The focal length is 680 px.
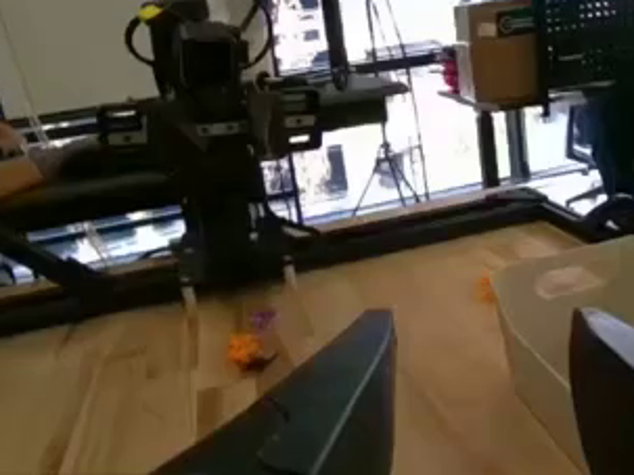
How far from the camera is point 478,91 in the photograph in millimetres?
2458

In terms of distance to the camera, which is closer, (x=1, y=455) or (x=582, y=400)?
(x=582, y=400)

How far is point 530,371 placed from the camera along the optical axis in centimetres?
40.5

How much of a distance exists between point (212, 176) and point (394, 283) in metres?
0.21

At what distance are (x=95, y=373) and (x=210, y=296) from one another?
0.16 metres

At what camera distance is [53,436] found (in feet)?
1.74

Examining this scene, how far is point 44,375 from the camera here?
634 millimetres

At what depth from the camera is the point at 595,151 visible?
2640 mm

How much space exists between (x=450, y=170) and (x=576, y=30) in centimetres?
119.7

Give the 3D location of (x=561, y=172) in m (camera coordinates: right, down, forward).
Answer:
(1.270, -0.336, 3.379)

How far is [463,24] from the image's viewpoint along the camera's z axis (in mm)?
2412

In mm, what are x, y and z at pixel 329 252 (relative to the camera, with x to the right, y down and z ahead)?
(17, 16, 782)

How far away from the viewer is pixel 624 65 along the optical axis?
2354mm

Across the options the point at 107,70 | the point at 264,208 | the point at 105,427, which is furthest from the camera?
the point at 107,70

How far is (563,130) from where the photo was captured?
332.9cm

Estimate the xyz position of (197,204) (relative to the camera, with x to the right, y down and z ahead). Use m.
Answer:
(-0.120, -0.035, 0.735)

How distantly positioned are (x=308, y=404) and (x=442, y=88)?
3117 mm

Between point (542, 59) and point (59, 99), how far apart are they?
1706mm

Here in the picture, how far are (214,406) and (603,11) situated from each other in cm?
227.5

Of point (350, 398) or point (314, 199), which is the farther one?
point (314, 199)

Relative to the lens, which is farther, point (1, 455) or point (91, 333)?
point (91, 333)

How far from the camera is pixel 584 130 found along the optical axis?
2.79 metres

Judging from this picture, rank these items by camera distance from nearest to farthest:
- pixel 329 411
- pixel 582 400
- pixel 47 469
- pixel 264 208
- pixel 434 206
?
pixel 329 411, pixel 582 400, pixel 47 469, pixel 264 208, pixel 434 206
